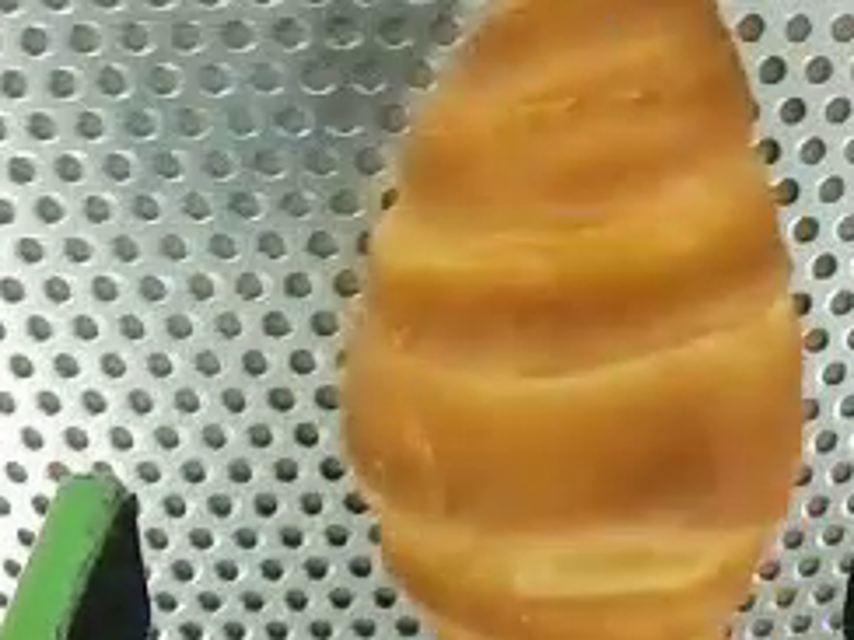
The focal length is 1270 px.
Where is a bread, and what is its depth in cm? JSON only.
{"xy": [575, 351], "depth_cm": 16.6}
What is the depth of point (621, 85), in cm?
16.9
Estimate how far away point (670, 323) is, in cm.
16.7
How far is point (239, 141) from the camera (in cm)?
19.8
